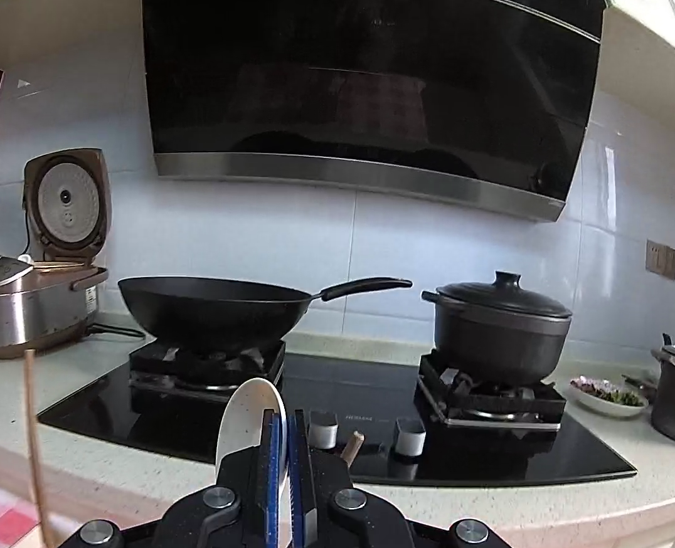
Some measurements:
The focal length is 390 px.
depth to point (x=240, y=542) (cm) = 6.1
point (x=171, y=391) minus point (x=478, y=533) depth (cm) = 43.2
camera depth of point (x=348, y=532) (cm) = 6.7
point (x=292, y=118) distance to camera (cm) = 70.4
point (x=554, y=189) depth value (cm) = 75.1
range point (x=478, y=533) to point (x=240, y=542) (cm) = 4.9
